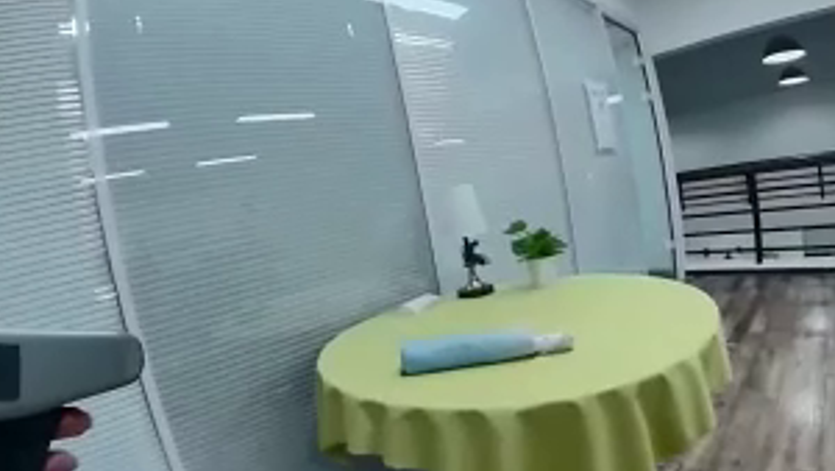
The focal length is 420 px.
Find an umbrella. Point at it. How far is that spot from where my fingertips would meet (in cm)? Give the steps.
Where the fingertips would meet: at (336, 462), depth ≈ 10.7 cm
Umbrella: at (488, 355), depth ≈ 78.8 cm
Forward = object depth - fingertip depth = 78.8 - 10.7 = 68.1 cm
Right of the fingertips ≈ 25.1 cm
Down from the fingertips ≈ 12.4 cm
Distance = √(forward² + right² + down²) = √(68.1² + 25.1² + 12.4²) = 73.6 cm
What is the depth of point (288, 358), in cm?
131.8
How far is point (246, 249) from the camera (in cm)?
124.9
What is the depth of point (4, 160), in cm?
87.6
